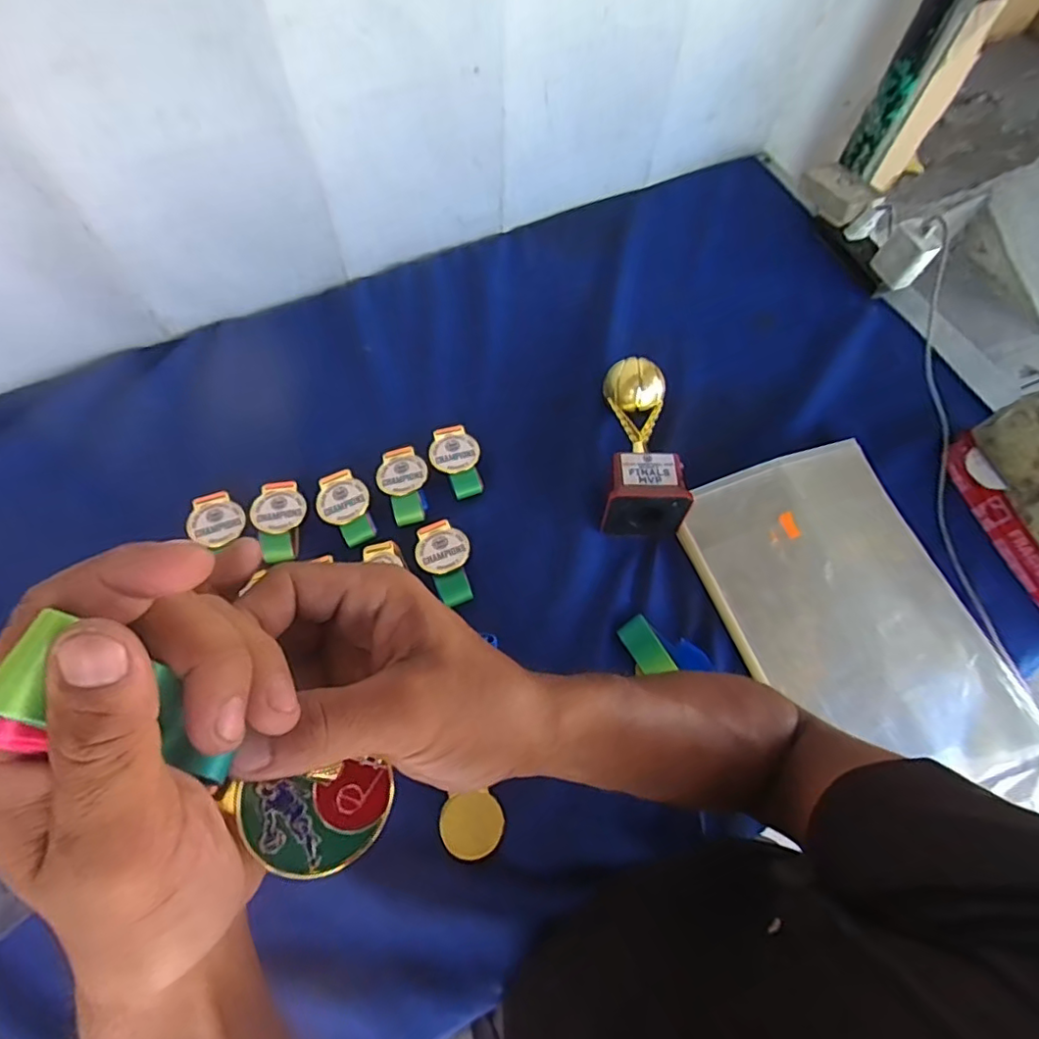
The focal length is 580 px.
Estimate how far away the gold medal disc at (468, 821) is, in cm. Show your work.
Endpoints: (471, 792), (471, 862)
Real span ~ 5.5 cm
Span in pixels = 862 - 792 = 70 px
Depth = focal length * real span / span in pixels = 580 * 5.5 / 70 = 45.6 cm
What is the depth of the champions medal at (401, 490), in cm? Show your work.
Endpoints: (402, 447), (402, 526)
Real span ~ 7.7 cm
Span in pixels = 526 - 447 = 79 px
Depth = focal length * real span / span in pixels = 580 * 7.7 / 79 = 56.5 cm
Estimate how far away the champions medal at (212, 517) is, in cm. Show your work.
Endpoints: (185, 521), (246, 521)
Real span ~ 5.7 cm
Span in pixels = 246 - 185 = 61 px
Depth = focal length * real span / span in pixels = 580 * 5.7 / 61 = 54.2 cm
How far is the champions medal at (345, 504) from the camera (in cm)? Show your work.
Endpoints: (347, 469), (347, 547)
Real span ~ 7.4 cm
Span in pixels = 547 - 469 = 78 px
Depth = focal length * real span / span in pixels = 580 * 7.4 / 78 = 55.0 cm
